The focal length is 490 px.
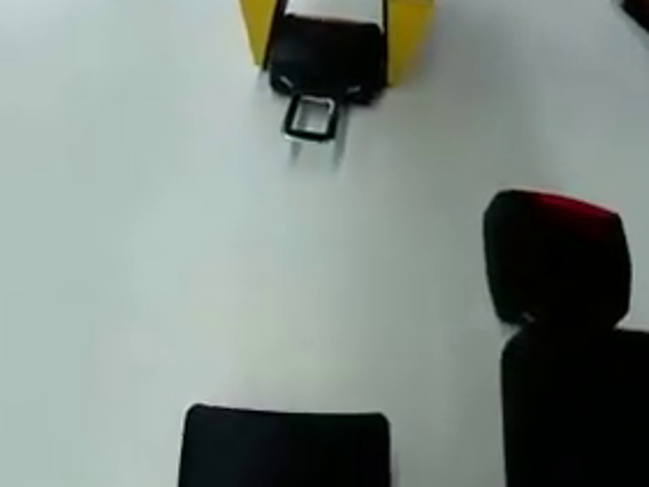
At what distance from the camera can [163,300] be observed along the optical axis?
0.503 ft

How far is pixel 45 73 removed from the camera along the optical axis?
22.7 centimetres

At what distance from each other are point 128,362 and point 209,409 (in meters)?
0.046

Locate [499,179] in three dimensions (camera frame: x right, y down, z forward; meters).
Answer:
(0.075, -0.029, 0.202)

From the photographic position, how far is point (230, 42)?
246 millimetres

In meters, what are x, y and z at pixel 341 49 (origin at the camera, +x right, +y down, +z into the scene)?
(0.010, -0.090, 0.216)

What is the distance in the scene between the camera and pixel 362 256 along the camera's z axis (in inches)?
6.73

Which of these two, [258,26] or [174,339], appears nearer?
[174,339]

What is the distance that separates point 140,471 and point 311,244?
9.4 centimetres

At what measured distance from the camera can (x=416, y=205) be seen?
18.8 cm

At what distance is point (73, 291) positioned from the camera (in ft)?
0.500

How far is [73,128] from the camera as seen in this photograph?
200 mm

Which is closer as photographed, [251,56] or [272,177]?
[272,177]

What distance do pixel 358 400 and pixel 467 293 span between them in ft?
0.182

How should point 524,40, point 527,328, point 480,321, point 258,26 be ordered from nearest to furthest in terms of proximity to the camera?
point 527,328, point 480,321, point 258,26, point 524,40

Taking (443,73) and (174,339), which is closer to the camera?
(174,339)

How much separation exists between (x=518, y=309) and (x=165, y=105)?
16.9 cm

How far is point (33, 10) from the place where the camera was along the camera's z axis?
0.277 m

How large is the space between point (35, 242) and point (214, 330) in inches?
3.16

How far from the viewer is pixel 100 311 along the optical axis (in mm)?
149

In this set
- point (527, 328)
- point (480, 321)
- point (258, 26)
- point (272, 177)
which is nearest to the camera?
point (527, 328)

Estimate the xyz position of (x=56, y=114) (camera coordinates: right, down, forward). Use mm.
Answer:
(-124, -66, 206)

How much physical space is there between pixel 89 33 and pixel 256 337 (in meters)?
0.220
